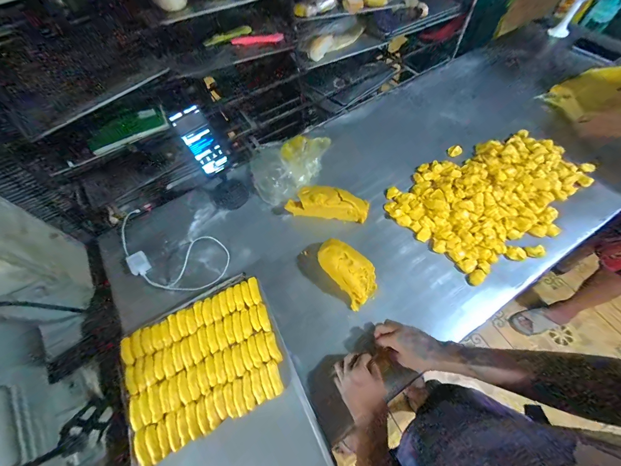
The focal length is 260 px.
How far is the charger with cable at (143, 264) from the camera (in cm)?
77.0
